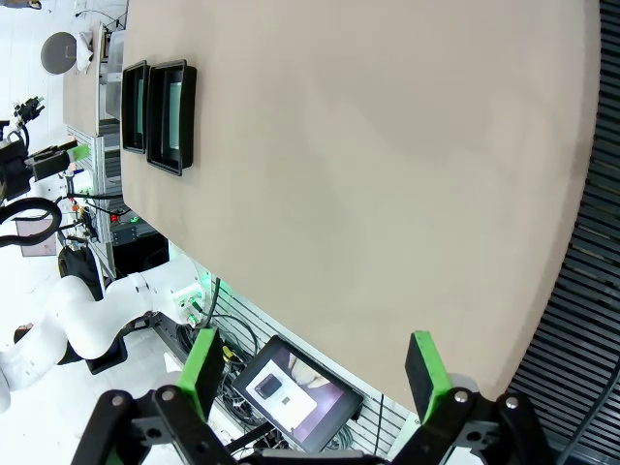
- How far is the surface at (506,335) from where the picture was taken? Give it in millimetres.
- Maybe 270 mm.
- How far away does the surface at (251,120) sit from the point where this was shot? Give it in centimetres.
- The camera is 42.8 cm from the surface at (251,120).
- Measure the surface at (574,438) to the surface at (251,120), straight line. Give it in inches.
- About 19.9 in, straight-line.
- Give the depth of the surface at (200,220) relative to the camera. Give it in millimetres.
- Approximately 574 mm.
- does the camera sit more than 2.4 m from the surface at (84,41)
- No
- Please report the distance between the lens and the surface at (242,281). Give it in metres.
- The surface at (242,281) sits about 0.526 m away.
